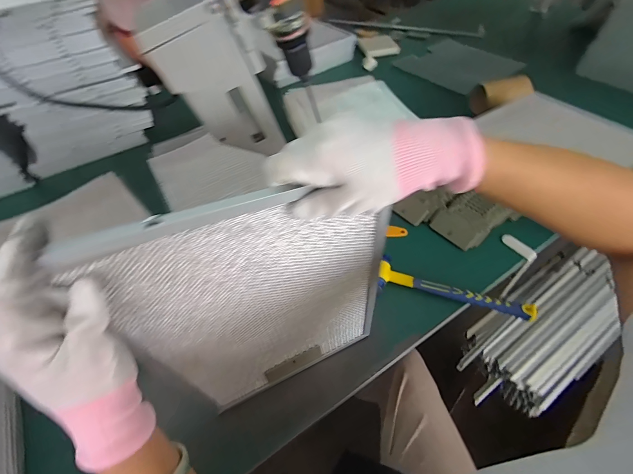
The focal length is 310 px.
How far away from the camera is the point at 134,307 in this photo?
24.4 centimetres

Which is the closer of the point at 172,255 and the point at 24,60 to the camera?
the point at 172,255

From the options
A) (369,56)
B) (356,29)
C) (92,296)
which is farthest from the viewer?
(356,29)

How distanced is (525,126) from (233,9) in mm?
821

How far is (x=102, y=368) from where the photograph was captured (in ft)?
0.658

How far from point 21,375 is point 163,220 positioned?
0.125 m

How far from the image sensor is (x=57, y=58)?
0.706 m

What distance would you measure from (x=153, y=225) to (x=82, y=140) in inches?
33.99

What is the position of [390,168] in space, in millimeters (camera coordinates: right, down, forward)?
(46, -43, 197)

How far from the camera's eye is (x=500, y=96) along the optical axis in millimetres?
866

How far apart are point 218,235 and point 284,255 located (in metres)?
0.064

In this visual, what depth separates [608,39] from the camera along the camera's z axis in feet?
3.325

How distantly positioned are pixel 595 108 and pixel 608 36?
0.248m

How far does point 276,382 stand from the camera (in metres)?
0.458

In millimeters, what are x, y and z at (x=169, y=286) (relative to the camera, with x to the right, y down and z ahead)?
(-118, 39, 248)

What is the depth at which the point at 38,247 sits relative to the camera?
0.190 m

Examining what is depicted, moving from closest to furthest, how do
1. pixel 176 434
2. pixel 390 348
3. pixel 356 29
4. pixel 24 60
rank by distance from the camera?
1. pixel 176 434
2. pixel 390 348
3. pixel 24 60
4. pixel 356 29

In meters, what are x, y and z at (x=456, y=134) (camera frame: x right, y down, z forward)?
(0.087, -0.063, 0.197)

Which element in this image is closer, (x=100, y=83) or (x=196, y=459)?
(x=196, y=459)

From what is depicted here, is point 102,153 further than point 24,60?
Yes

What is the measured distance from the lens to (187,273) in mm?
246

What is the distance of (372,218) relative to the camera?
0.290m

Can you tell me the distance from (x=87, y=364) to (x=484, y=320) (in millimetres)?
665
